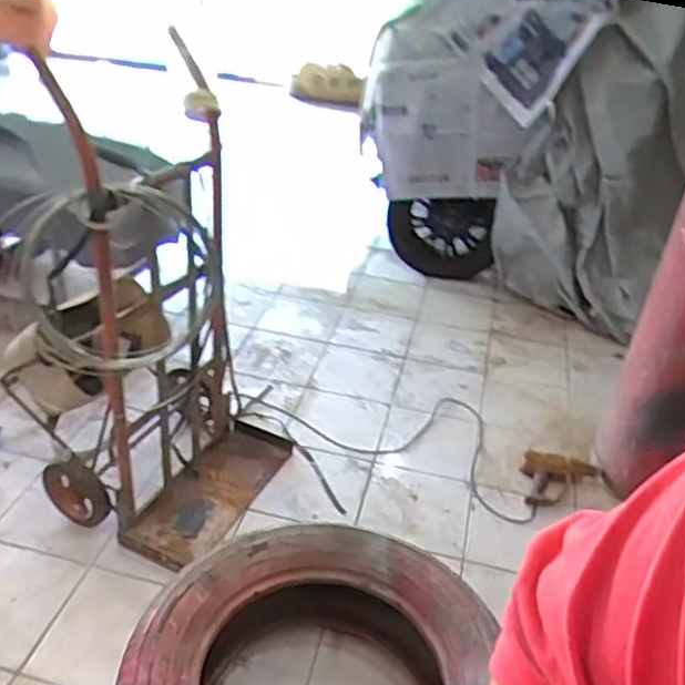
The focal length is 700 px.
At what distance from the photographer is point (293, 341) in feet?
8.616

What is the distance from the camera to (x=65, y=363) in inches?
59.68

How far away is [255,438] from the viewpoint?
2.133m

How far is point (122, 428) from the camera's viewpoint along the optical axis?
1.665 meters

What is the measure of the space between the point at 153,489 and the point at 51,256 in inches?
37.99

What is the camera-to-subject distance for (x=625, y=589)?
0.289 metres

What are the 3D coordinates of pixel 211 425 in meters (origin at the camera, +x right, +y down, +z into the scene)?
(-0.396, 0.249, 2.117)

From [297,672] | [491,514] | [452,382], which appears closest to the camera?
[297,672]

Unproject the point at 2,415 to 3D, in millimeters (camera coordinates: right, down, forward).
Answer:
(-1011, 216, 2084)

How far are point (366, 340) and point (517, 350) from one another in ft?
1.899

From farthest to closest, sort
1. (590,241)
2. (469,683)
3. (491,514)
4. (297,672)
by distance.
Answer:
(590,241) → (491,514) → (297,672) → (469,683)

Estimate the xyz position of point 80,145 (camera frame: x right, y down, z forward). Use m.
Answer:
(-0.477, -0.357, 1.284)

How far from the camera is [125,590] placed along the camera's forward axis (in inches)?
65.62

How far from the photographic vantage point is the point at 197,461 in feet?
6.533

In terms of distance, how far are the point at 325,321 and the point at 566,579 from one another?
8.053ft

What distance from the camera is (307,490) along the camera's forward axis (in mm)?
1934

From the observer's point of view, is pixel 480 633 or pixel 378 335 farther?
pixel 378 335

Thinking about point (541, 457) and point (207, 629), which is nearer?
point (207, 629)

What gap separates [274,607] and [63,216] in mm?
1245

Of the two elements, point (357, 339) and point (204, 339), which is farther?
point (357, 339)

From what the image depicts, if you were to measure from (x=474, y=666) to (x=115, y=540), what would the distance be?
3.086 ft

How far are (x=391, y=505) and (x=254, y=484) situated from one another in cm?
39.8

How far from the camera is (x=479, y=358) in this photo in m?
2.709
